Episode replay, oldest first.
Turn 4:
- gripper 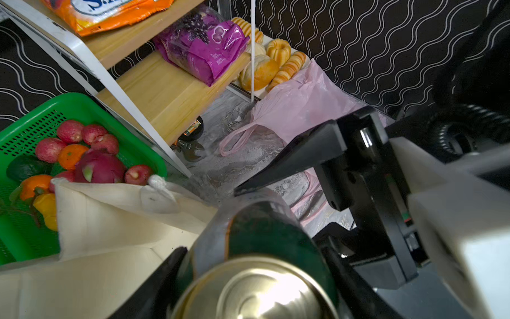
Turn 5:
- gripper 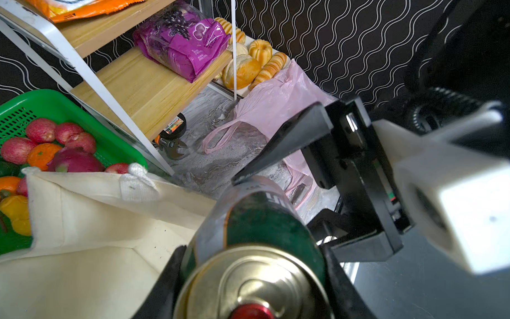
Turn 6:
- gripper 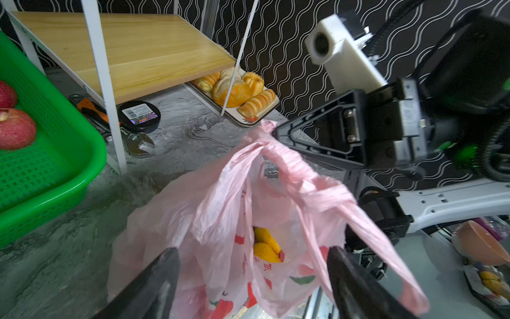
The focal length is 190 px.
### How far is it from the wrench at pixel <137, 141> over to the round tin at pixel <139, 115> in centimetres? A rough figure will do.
7

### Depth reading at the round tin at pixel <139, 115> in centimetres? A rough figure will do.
41

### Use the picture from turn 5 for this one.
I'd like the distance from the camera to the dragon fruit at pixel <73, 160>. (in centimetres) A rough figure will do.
38

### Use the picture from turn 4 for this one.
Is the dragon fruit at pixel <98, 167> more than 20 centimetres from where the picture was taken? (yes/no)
yes

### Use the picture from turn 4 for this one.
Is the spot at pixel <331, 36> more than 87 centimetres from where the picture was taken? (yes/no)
no

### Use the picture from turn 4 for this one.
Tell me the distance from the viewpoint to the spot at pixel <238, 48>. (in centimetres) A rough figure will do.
39

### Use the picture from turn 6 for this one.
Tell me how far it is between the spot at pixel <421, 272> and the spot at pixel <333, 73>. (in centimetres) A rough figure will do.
58

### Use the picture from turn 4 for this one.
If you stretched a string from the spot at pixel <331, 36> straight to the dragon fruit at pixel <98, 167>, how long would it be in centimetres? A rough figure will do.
70

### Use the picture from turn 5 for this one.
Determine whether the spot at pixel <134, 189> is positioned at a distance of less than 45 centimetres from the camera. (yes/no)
yes

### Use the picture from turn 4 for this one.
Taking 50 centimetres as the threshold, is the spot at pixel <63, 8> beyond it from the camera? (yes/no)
no

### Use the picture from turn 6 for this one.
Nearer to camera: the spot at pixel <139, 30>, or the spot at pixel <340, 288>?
spot at pixel <340, 288>

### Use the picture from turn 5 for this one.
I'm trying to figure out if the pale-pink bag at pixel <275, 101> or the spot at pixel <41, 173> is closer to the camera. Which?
spot at pixel <41, 173>

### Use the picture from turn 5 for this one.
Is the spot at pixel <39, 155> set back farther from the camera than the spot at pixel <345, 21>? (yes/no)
no

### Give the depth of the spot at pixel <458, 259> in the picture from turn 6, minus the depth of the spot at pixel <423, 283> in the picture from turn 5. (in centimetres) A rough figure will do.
15

